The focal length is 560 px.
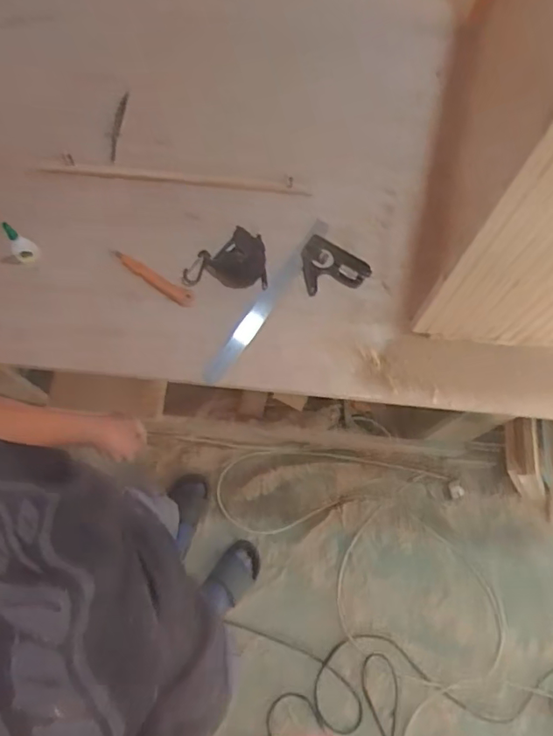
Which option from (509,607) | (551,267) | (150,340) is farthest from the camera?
(509,607)

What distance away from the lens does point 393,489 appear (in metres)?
1.515

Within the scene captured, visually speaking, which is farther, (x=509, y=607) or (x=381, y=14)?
(x=509, y=607)

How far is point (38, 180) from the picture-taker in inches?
35.03

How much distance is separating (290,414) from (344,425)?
0.153m

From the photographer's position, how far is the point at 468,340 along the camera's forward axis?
2.613 ft

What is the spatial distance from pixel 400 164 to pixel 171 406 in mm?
860

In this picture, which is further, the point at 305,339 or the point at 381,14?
the point at 381,14

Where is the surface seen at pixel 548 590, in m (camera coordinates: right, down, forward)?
(0.721, 0.591, 1.480)

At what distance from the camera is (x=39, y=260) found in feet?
2.763

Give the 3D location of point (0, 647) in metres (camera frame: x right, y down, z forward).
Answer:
(-0.145, 0.146, 0.292)

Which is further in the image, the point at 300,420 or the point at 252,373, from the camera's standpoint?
the point at 300,420

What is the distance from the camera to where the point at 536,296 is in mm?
665

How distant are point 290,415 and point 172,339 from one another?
0.775 meters

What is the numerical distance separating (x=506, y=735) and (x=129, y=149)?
5.154 feet

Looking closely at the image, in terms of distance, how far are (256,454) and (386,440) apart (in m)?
0.376

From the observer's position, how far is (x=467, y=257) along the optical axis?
592 millimetres

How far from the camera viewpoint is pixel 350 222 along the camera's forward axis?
2.858 feet

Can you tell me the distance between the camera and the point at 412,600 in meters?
1.455

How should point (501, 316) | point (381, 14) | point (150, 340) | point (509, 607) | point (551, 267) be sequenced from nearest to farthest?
1. point (551, 267)
2. point (501, 316)
3. point (150, 340)
4. point (381, 14)
5. point (509, 607)

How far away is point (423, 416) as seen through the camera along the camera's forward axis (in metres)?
1.472

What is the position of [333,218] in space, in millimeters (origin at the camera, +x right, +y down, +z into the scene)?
(89, -233, 871)

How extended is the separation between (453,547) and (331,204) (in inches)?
40.71
